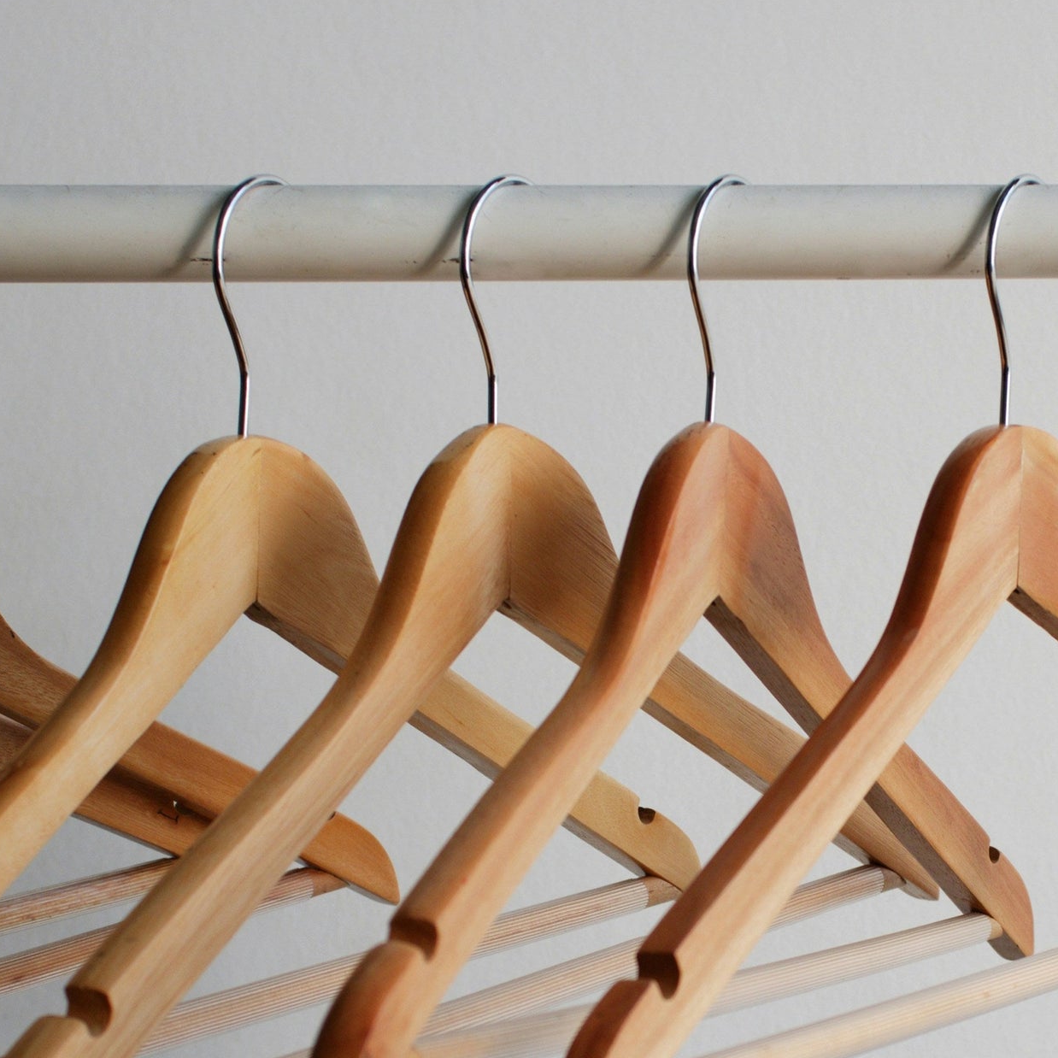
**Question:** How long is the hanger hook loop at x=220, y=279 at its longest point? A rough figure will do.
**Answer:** 7 cm.

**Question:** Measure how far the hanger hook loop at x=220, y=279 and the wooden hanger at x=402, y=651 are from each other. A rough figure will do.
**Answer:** 13 cm.

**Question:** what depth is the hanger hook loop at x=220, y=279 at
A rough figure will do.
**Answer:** 74 cm.

